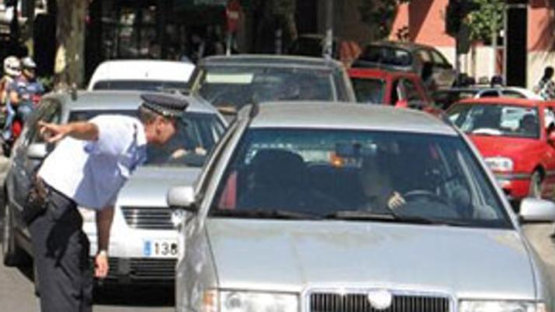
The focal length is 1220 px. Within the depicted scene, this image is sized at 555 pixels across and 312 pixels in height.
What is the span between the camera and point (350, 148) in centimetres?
673

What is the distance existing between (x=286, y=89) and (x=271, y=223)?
8631 mm

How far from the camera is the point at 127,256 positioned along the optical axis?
918cm

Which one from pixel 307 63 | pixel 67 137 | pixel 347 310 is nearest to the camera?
pixel 347 310

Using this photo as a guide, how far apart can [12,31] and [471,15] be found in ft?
57.7

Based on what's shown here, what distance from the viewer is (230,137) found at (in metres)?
6.92

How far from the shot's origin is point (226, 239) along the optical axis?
18.8 ft

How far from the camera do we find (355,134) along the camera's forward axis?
6.76 m

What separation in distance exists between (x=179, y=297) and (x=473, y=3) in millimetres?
33588

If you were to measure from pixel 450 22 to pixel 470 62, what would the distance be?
130 inches

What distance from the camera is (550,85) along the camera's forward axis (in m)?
31.6

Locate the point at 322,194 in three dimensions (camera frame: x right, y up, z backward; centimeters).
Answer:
(24, -20, -641)

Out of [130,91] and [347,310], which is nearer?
[347,310]

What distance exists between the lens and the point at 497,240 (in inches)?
235

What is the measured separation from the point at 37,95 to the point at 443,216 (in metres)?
15.4

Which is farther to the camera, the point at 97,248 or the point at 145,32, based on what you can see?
the point at 145,32

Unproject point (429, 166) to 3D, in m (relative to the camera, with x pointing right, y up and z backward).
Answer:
(0.83, -0.06, -6.70)

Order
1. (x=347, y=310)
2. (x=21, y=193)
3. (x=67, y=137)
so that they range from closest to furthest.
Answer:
(x=347, y=310)
(x=67, y=137)
(x=21, y=193)

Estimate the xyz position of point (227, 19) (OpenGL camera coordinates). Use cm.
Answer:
(-163, 442, -3950)

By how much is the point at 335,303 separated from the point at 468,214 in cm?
145

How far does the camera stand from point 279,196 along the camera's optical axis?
6.39 m

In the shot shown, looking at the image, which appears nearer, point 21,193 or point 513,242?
point 513,242

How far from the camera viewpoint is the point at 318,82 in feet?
47.5
